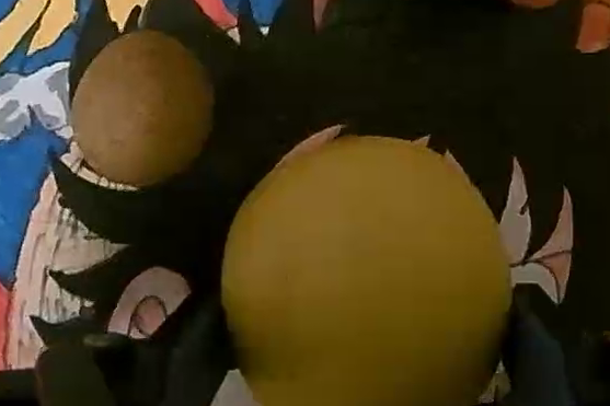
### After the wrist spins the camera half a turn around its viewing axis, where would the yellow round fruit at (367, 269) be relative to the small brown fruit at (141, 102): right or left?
left

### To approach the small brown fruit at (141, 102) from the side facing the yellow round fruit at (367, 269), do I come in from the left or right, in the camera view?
right

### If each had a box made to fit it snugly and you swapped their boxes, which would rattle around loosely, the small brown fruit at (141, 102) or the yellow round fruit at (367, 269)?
the small brown fruit

